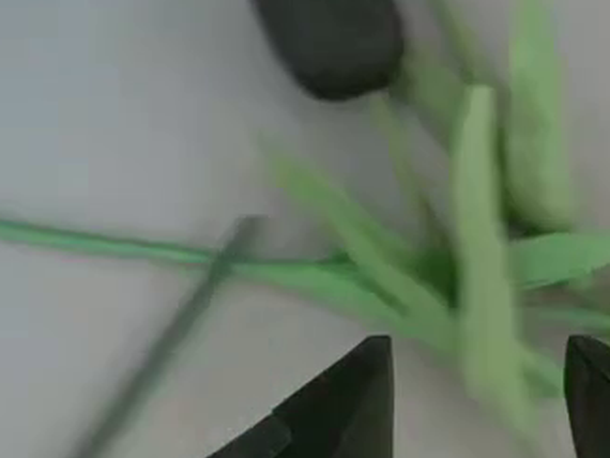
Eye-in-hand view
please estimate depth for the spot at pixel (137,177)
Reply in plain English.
Estimated at 7.3 inches.

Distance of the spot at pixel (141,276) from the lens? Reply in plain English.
7.3 inches from the camera.

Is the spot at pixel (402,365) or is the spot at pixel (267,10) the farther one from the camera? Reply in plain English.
The spot at pixel (402,365), I'd say.

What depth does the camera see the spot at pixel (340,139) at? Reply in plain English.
7.3 inches, roughly.

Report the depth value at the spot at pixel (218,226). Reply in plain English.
Somewhere near 7.3 inches.

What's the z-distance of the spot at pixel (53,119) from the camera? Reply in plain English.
Around 7.4 inches.

